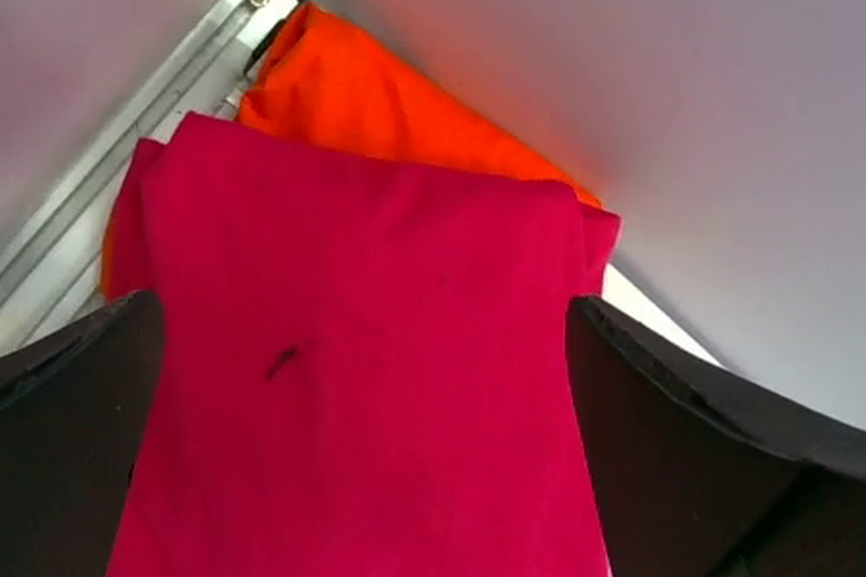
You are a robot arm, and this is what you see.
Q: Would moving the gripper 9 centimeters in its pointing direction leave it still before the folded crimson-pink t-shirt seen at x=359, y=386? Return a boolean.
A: False
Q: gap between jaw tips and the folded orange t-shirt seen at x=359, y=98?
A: 22.3 centimeters.
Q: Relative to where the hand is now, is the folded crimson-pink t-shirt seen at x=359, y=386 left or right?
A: Left.
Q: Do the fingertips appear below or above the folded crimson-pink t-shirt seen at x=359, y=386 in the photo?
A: Above.
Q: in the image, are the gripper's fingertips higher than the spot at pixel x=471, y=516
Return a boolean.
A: True.
